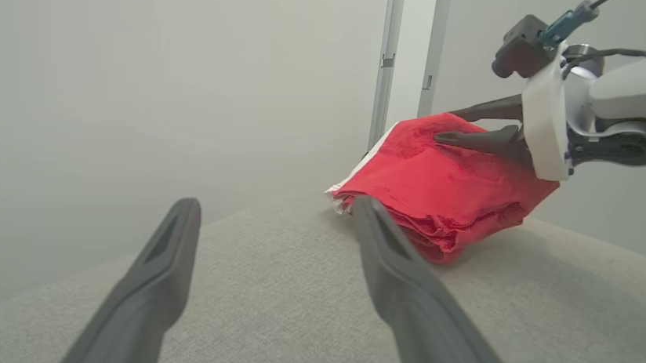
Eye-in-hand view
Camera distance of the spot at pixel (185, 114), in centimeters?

65.1 cm

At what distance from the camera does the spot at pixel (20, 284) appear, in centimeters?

52.2 cm

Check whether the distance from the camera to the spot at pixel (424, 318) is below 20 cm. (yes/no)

yes

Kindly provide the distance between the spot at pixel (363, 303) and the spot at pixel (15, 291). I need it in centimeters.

54.3 cm

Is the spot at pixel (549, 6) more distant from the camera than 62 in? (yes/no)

no

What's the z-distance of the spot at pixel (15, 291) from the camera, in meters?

0.518 m

